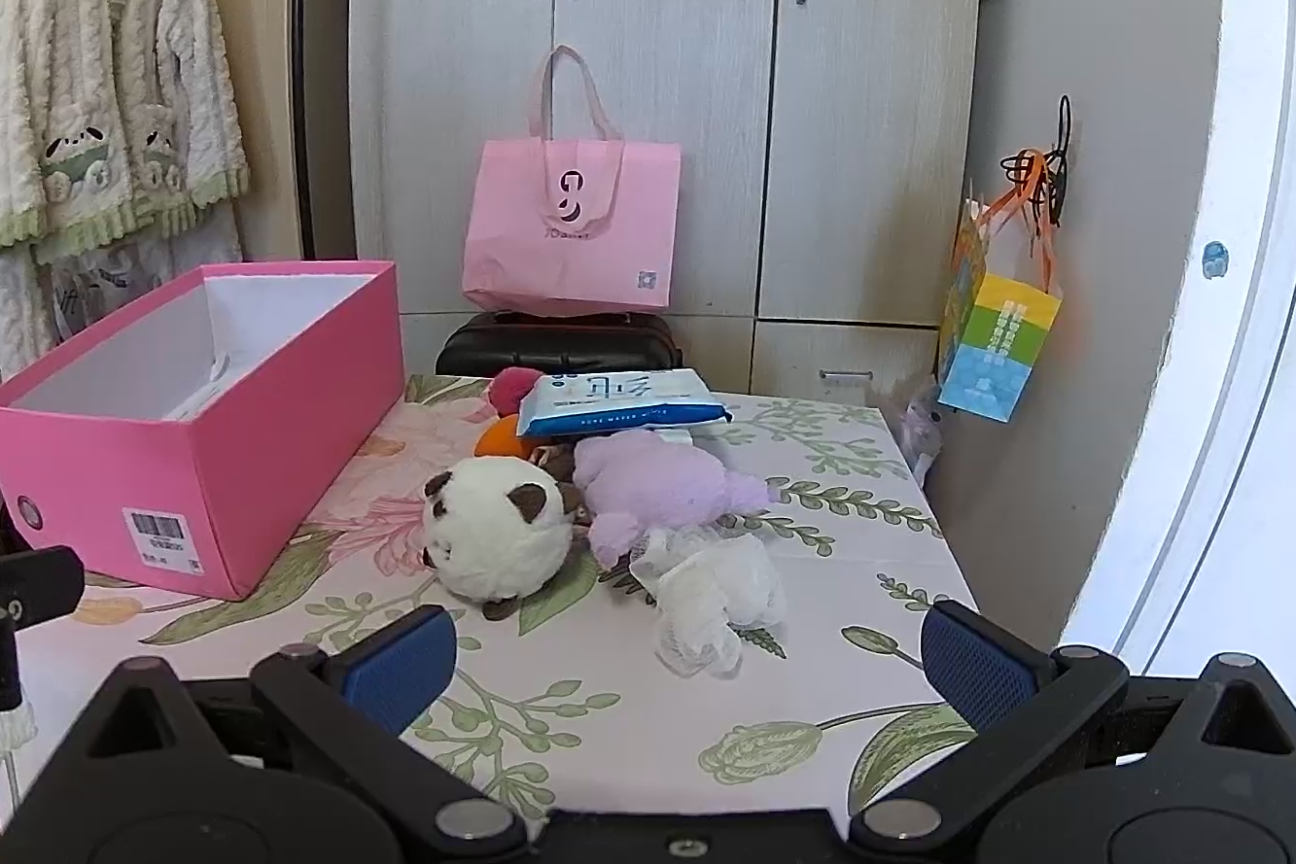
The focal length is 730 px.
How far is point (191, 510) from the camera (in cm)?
30.1
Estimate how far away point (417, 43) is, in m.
0.98
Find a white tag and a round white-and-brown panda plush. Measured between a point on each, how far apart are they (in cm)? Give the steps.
White tag: pixel (164, 540), depth ≈ 31.1 cm
Round white-and-brown panda plush: pixel (499, 528), depth ≈ 32.9 cm
Difference across the image ≈ 19.1 cm
Depth difference = 32.9 - 31.1 = 1.8 cm
Total distance = sqrt(difference across the image^2 + depth difference^2) = sqrt(19.1^2 + 1.8^2) = 19.2 cm
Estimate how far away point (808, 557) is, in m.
0.41
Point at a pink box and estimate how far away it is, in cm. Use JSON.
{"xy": [180, 435], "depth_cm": 28.3}
